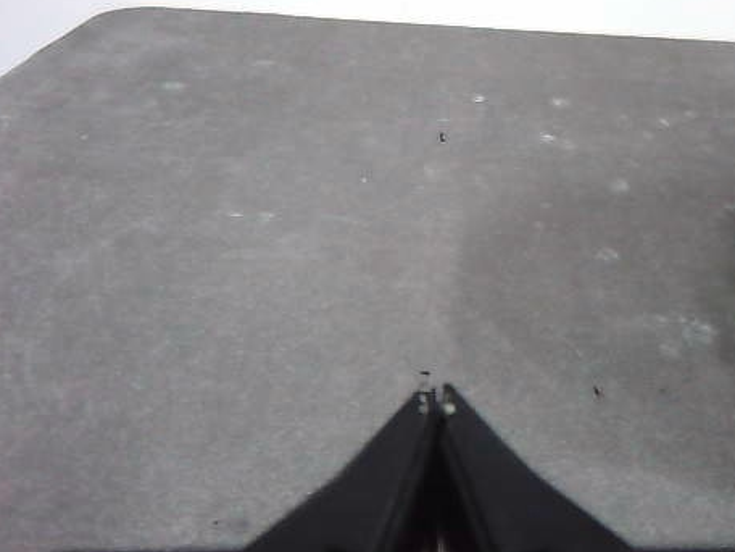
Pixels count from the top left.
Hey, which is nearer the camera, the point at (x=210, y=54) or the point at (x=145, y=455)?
the point at (x=145, y=455)

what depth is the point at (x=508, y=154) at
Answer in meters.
around 0.495 meters

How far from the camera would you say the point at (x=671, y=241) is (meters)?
around 0.400 meters

